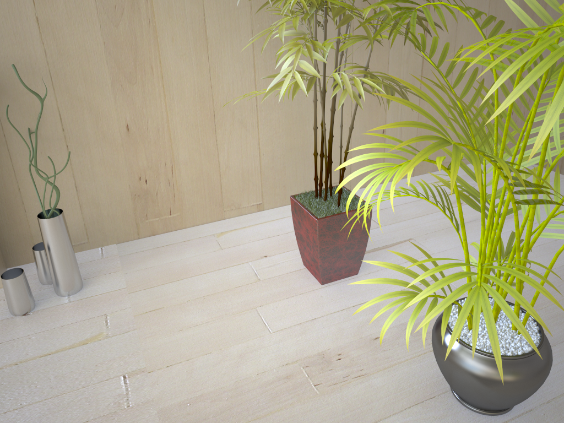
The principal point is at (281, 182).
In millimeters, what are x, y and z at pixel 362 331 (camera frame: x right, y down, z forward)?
(233, 432, 1409)

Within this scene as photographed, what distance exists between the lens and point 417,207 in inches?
83.7

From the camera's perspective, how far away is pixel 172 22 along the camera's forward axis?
1731mm

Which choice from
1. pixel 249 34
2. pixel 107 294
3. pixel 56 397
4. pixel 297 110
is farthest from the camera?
pixel 297 110

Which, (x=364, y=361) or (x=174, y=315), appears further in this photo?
(x=174, y=315)

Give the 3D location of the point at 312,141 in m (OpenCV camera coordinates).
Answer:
(0.13, -0.18, 2.13)

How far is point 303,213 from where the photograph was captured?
5.17 ft

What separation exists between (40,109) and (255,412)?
3.55ft

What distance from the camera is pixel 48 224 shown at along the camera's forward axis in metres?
1.52

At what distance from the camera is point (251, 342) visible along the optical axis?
1.39 meters

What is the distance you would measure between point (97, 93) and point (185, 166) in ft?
1.40

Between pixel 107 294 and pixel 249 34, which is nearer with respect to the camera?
pixel 107 294

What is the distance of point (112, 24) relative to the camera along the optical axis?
1656 millimetres

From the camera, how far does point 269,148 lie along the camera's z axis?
2.06 meters

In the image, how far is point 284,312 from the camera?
1.50 m

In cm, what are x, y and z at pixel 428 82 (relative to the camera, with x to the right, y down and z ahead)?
(68, -46, 228)

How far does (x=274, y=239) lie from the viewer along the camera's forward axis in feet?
6.28

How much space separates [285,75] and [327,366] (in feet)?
2.65

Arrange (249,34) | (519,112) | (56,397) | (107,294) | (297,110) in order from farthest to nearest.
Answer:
(297,110) → (249,34) → (107,294) → (56,397) → (519,112)

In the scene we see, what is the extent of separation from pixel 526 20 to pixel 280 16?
113cm

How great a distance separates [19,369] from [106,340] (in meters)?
0.23

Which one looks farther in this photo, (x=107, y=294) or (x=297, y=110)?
(x=297, y=110)

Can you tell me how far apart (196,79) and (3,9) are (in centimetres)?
65
